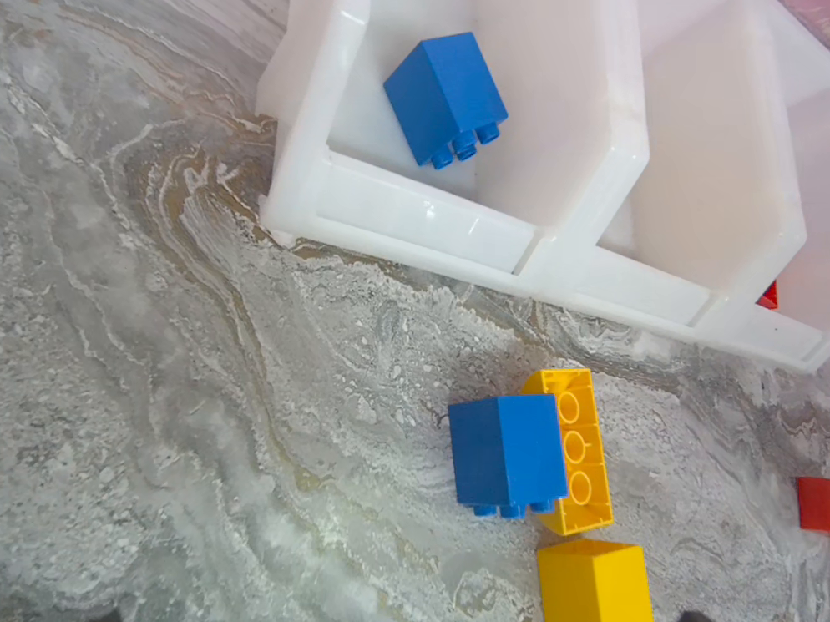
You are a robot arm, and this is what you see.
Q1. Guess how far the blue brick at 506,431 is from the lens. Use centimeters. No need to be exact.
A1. 21 centimetres.

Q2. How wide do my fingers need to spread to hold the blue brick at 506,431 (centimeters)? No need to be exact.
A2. 4 centimetres.

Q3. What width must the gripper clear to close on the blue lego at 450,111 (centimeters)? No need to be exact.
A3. 4 centimetres.

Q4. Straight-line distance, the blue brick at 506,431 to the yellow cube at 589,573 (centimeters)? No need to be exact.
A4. 7 centimetres.

